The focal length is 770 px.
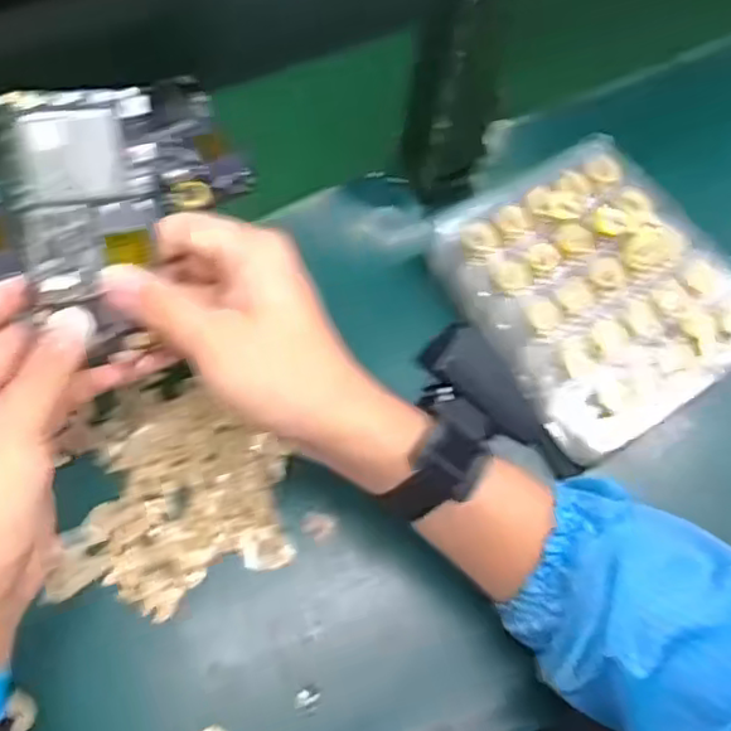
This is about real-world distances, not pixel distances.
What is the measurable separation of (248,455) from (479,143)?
244 mm

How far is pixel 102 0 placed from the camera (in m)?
0.830

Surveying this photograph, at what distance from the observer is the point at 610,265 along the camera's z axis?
0.478 m

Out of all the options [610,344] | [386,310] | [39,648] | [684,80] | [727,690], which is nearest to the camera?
[727,690]

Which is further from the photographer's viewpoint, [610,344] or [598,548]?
[610,344]

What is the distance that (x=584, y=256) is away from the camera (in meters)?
0.482

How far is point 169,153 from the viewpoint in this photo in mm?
556

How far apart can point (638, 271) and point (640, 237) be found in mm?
23

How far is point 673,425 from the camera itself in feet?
1.615

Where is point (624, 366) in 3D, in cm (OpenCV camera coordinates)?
(15.2, 0.0, 45.6)

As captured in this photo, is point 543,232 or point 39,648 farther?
point 543,232

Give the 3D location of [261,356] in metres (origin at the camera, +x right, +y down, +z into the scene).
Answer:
(-0.049, -0.005, 0.358)

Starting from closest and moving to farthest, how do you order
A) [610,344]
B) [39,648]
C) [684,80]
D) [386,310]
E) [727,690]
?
[727,690], [39,648], [610,344], [386,310], [684,80]

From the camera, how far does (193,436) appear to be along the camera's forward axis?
0.470m

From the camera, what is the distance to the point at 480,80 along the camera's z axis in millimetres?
437

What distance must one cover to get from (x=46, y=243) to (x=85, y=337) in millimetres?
48

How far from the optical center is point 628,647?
35.3cm

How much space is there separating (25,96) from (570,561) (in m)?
0.331

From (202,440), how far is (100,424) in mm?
66

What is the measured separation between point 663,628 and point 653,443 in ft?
0.521

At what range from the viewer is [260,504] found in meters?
0.459

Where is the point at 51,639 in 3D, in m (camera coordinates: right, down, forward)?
(-0.170, 0.148, 0.417)

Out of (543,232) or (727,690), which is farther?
(543,232)
